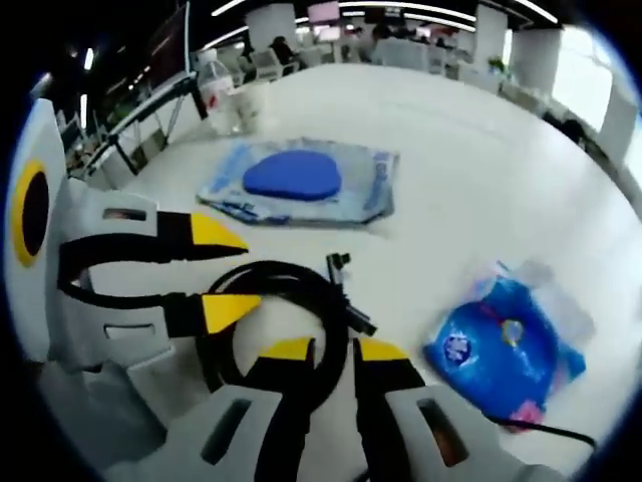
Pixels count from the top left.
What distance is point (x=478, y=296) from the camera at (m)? Close to 0.098 m.
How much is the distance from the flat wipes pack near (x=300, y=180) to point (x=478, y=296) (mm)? About 180 mm apart.
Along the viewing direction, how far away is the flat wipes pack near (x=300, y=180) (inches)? That's 7.9 in.
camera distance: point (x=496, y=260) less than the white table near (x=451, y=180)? yes
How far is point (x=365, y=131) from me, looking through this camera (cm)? Close to 27.6 cm.
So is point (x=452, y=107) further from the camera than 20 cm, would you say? yes
